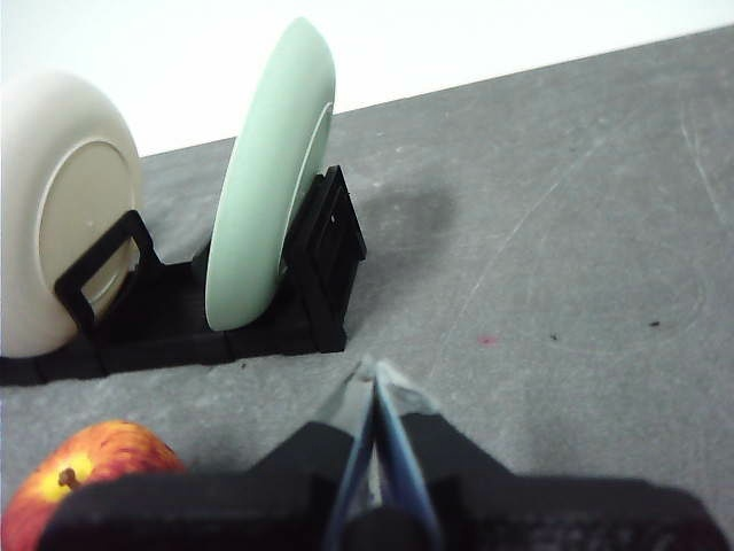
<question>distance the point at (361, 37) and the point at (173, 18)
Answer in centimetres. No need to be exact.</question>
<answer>Roughly 26 cm in a straight line.</answer>
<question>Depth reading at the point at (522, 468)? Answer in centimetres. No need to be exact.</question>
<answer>23 cm from the camera.</answer>
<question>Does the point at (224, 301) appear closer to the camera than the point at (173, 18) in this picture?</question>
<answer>Yes.</answer>
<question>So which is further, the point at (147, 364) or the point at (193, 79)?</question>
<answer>The point at (193, 79) is farther.</answer>
